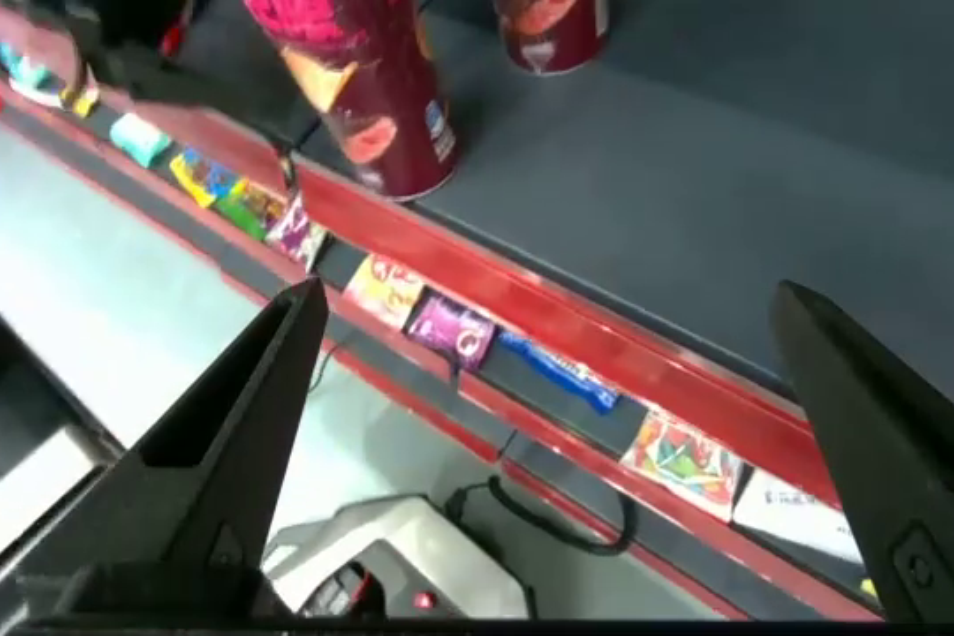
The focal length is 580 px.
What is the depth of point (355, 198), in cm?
34.6
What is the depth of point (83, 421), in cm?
46.8
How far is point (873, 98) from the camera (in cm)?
30.8
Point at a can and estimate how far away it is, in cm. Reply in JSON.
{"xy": [352, 45], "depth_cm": 23.3}
